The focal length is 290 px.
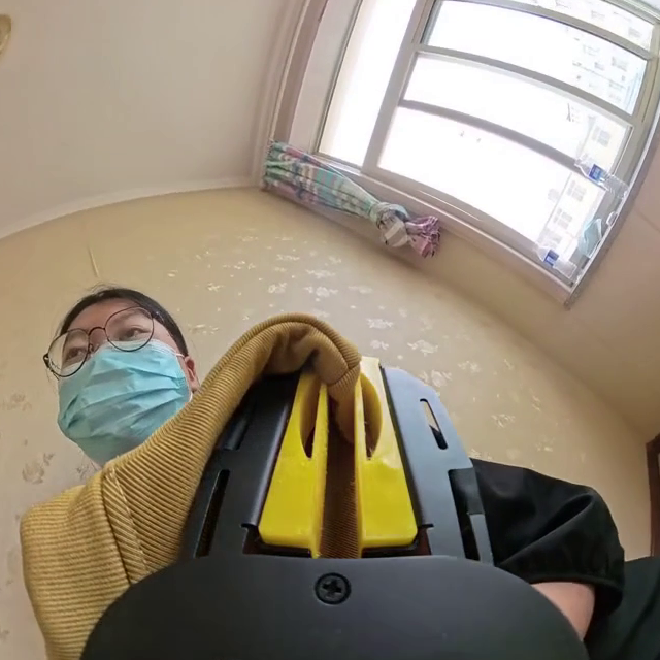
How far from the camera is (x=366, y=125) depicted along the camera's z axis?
1826mm

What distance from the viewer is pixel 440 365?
0.96 m

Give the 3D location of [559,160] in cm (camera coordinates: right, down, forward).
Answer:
(114.5, -91.7, 106.7)

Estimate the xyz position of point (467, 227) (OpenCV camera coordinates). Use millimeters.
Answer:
(719, -562, 1399)

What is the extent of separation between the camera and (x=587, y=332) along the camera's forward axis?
3.584 ft

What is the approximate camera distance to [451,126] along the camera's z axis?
4.623 ft

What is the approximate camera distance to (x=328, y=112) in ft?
6.68

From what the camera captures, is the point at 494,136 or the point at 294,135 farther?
the point at 294,135

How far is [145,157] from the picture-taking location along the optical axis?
176.3cm

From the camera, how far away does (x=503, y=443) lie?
736mm

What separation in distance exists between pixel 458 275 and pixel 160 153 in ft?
7.56

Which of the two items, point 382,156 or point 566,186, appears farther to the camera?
point 382,156

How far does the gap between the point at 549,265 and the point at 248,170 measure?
242.4cm

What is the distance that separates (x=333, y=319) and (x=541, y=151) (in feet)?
4.66

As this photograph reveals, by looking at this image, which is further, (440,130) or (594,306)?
(440,130)

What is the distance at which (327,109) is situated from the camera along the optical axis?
2.03m

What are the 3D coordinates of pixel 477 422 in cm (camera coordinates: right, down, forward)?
(45.3, 27.4, 78.5)

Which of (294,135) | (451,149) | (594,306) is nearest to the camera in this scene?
(594,306)

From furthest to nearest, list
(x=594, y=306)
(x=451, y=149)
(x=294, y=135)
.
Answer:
(x=294, y=135), (x=451, y=149), (x=594, y=306)

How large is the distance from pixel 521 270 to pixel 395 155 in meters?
1.10

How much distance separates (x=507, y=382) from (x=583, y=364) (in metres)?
0.62

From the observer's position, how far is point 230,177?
7.564 ft

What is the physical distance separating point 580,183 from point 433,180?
848 mm
